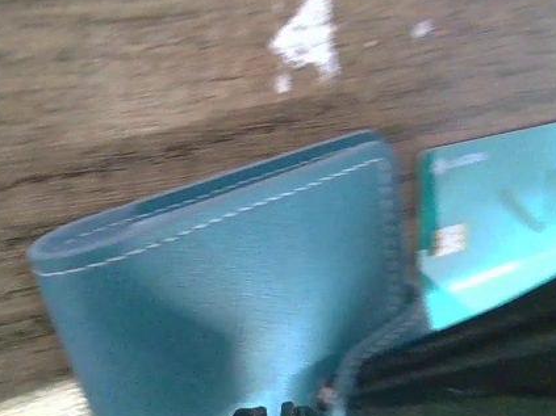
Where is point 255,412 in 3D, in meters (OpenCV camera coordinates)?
(-0.004, 0.035, 0.085)

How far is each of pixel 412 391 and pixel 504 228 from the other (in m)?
0.077

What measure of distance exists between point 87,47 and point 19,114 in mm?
16

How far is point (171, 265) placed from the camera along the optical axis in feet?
0.292

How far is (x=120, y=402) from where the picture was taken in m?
0.091

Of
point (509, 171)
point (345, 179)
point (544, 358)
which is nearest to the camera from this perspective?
point (544, 358)

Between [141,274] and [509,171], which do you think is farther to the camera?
[509,171]

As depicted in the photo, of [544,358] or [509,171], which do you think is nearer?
[544,358]

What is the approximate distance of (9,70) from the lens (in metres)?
0.086

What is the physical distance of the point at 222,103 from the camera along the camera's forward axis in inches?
4.12

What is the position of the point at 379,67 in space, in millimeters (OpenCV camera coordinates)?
(23, -32, 121)

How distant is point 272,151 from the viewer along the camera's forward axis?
0.369 feet

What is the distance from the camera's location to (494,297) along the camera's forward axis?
159mm

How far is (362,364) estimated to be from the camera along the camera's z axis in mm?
112

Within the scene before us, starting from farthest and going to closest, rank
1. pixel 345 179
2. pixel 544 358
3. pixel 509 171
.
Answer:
pixel 509 171
pixel 345 179
pixel 544 358

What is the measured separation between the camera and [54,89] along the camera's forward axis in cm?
9.0

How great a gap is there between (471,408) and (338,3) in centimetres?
8.4

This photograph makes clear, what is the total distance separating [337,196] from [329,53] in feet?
0.106

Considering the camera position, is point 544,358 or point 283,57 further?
point 283,57

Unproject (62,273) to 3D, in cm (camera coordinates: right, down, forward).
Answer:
(-3.5, 1.1, 8.2)

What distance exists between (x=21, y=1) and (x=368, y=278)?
0.274 ft

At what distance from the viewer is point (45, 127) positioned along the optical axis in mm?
90

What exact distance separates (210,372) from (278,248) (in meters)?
0.027
